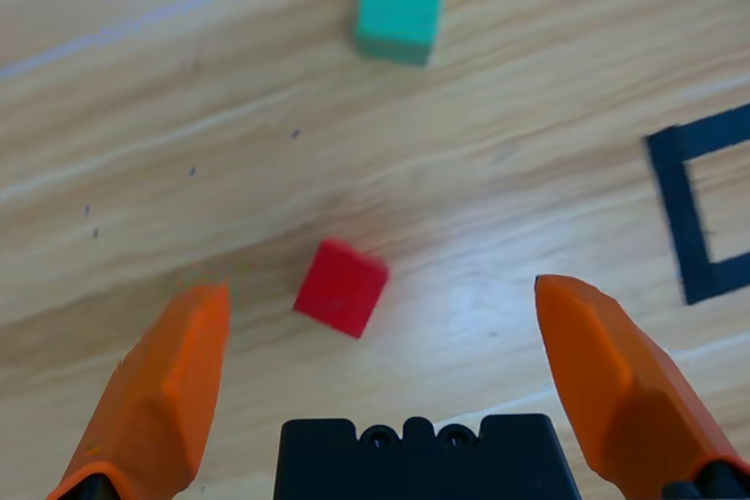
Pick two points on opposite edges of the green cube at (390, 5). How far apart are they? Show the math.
Physical span ≈ 4.1 cm
Edges: (358, 0), (439, 15)
Apparent span = √((439 − 358)² + (15 − 0)²) = 82 px
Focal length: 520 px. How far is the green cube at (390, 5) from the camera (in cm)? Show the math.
Depth = focal length × physical span / apparent span = 520 × 4.1 / 82 = 26.0 cm
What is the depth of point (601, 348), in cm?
10.6
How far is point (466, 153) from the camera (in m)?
0.30
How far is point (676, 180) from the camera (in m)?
0.30
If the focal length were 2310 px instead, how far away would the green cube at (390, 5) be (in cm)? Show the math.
Depth = focal length × physical span / apparent span = 2310 × 4.1 / 82 = 115.5 cm
